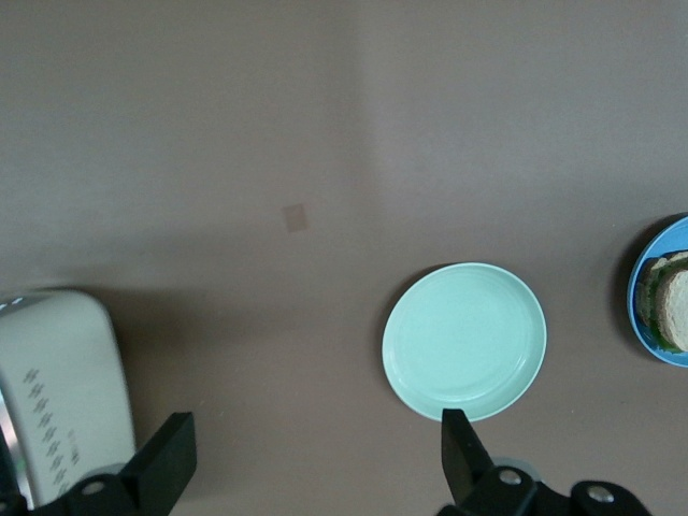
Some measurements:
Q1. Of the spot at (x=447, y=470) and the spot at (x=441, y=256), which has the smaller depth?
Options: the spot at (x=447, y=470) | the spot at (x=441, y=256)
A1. the spot at (x=447, y=470)

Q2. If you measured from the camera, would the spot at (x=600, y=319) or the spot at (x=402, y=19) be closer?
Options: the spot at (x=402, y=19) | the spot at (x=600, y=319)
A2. the spot at (x=402, y=19)

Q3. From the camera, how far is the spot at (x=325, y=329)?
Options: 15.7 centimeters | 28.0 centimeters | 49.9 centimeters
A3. 49.9 centimeters

